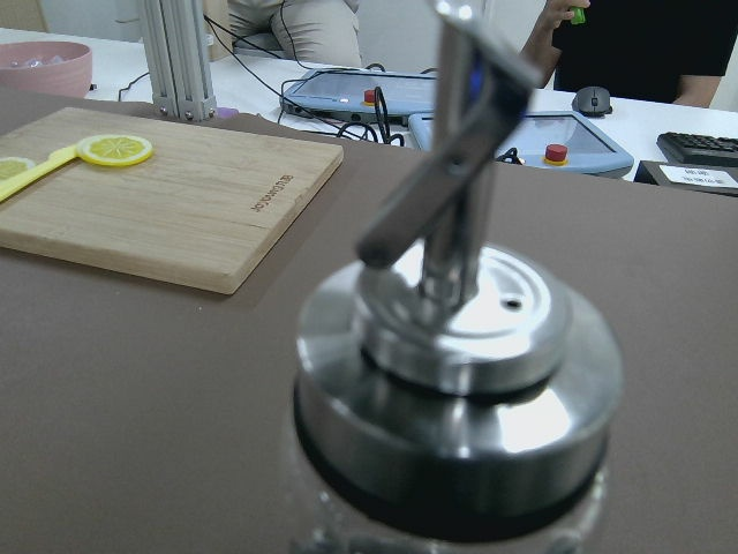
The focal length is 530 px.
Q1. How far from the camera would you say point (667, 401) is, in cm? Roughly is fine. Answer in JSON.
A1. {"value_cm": 29}

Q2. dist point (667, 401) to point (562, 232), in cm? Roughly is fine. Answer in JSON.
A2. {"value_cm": 18}

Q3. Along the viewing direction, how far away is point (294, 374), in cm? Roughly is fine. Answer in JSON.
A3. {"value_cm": 30}

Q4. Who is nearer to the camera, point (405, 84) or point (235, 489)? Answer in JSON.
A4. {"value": "point (235, 489)"}

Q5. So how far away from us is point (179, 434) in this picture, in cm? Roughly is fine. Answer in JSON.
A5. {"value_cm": 26}

